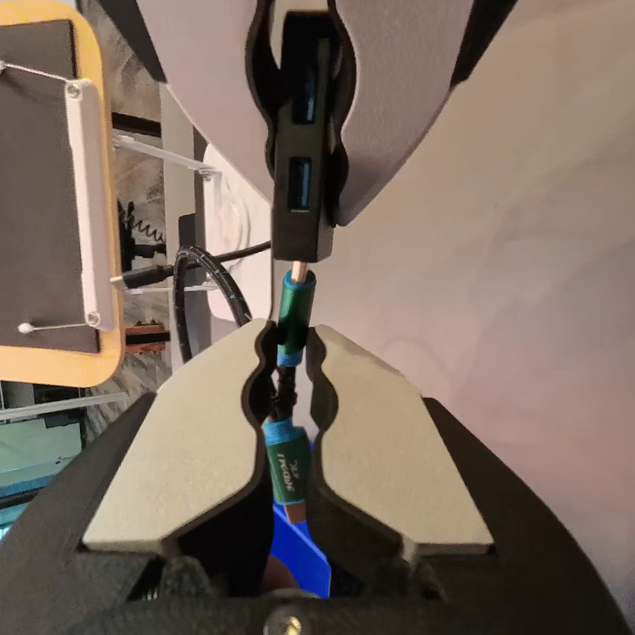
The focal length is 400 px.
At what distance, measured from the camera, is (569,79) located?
222 mm

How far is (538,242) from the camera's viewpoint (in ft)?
0.77

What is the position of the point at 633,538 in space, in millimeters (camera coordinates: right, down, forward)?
(157, 112, 201)

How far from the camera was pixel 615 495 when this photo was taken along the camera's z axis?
206mm

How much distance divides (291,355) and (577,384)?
17.1 centimetres

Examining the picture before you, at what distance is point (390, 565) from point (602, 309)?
0.668 feet

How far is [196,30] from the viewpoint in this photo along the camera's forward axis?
3.44 inches

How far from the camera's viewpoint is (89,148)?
34.4 centimetres

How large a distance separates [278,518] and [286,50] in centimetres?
41.9

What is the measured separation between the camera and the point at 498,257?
0.25 metres

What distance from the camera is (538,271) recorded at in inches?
9.22

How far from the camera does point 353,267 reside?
1.134ft

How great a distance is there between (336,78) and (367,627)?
0.385 ft

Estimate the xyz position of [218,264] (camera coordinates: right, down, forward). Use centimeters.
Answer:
(-4.3, -2.1, 17.0)

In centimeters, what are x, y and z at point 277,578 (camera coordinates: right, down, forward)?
(-2.3, 14.6, 20.7)

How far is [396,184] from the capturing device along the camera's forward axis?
1.010 ft
